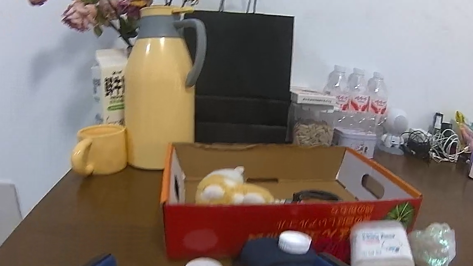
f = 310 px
Which way should the gripper drift, left or right, to bump into the red box at pixel x=319, y=163? -> right
To widen the gap between the yellow jug and the white cap at pixel x=293, y=242 by moving only the yellow jug, should it be shoved right or left in the image? -> left
For the yellow mug to have a smaller x coordinate than the white cap at pixel x=293, y=242, which way must the x-axis increase across the image: right or left? -> right
Would the yellow jug get closer to the centre if the camera's view shifted right? -> no
After a horizontal flip (left swapped with right), which half of the image would the yellow mug be in, right or left? -> right
